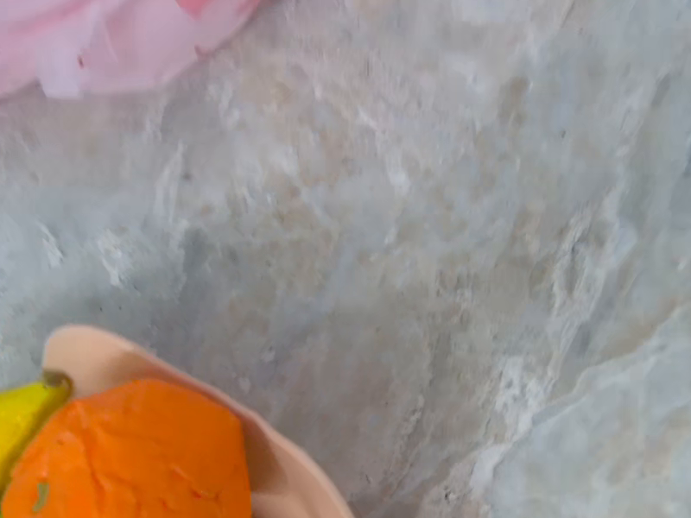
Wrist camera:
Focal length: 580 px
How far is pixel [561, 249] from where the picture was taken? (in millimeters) 199 mm.
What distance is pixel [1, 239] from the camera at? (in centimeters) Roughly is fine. 33 cm.
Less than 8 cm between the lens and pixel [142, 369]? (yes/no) No.
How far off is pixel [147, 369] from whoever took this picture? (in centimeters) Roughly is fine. 19 cm.
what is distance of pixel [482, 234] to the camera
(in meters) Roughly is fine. 0.21 m.
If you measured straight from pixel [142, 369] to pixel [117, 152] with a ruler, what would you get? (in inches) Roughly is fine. 5 in.
